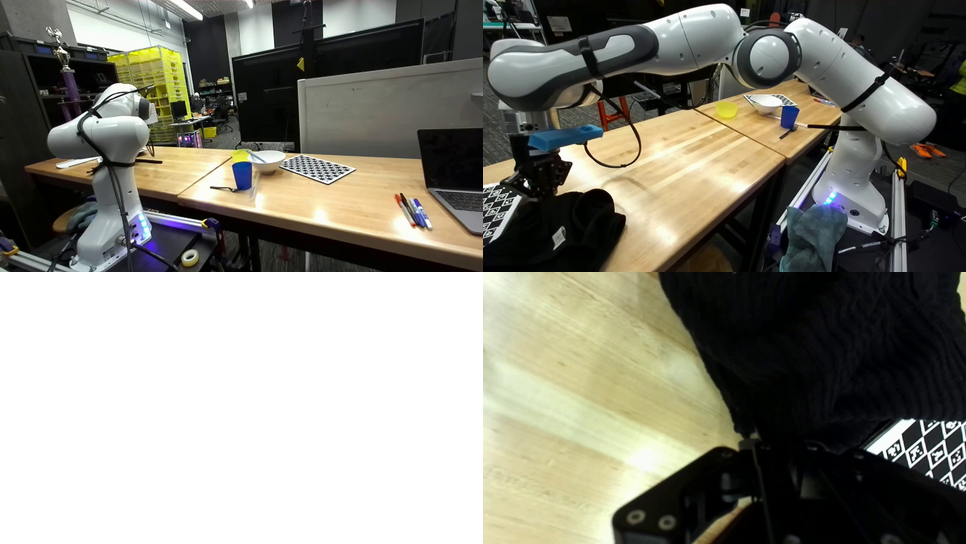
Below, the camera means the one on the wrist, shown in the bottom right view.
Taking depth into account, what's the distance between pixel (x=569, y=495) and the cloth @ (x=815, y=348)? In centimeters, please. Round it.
17 cm
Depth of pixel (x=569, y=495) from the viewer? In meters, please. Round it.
0.17 m
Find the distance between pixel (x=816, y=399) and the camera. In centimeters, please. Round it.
15 cm
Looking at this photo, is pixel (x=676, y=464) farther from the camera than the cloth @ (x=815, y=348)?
Yep
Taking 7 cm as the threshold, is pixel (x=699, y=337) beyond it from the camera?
Yep
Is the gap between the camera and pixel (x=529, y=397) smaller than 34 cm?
Yep
